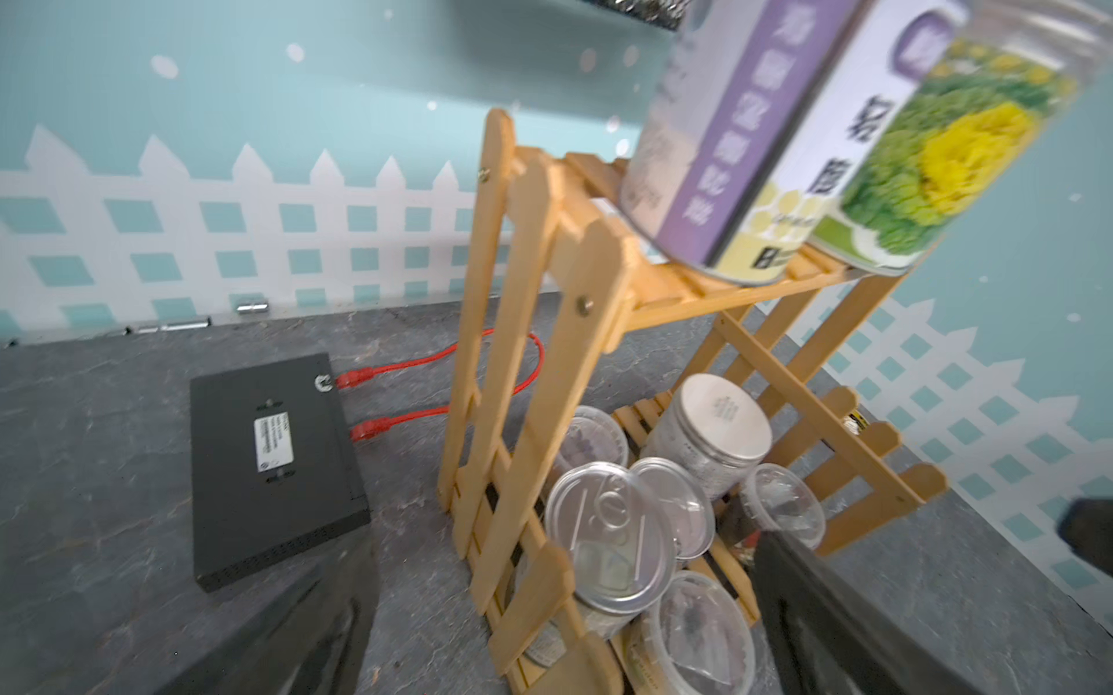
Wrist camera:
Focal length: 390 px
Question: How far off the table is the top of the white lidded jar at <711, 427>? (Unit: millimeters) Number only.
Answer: 120

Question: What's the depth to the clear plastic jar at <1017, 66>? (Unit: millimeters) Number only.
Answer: 137

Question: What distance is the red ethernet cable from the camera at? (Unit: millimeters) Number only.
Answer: 338

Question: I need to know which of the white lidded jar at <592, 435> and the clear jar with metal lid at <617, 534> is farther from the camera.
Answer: white lidded jar

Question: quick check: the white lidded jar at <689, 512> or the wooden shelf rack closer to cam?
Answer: wooden shelf rack

